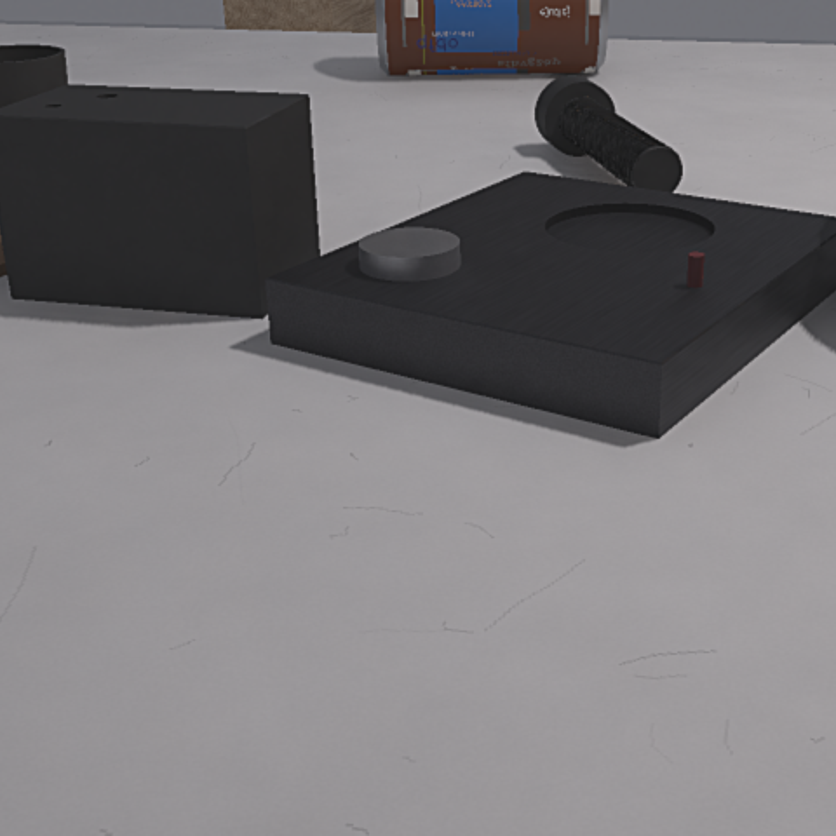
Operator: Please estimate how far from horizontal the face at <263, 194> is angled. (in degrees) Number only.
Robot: 90
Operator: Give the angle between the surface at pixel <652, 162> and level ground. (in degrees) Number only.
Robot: 89
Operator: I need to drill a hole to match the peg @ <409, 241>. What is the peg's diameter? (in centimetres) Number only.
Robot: 2.8
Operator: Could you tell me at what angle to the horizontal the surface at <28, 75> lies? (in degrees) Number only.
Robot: 88
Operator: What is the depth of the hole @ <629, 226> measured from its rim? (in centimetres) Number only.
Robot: 0.3
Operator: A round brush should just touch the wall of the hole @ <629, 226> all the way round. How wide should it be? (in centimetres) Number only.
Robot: 5.1
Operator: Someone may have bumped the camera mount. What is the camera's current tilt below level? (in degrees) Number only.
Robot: 25
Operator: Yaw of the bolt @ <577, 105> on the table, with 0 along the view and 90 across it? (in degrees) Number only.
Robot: 10
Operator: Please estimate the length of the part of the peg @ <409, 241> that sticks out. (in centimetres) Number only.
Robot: 0.7
